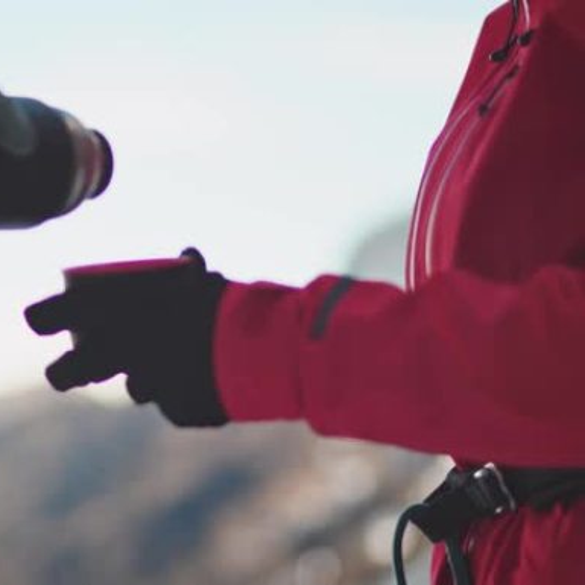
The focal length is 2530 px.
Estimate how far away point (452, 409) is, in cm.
140.4
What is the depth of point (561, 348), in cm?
137.7
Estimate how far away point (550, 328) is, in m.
1.38
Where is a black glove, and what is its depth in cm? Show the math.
Pixel: (140, 333)
Endpoints: (52, 297), (211, 365)
Size in pixels = sqrt((211 - 52)**2 + (365 - 297)**2) = 173 px
Actual size ~ 9.9 cm
Depth = focal length * actual size / size in pixels = 2530 * 9.9 / 173 = 144.8 cm
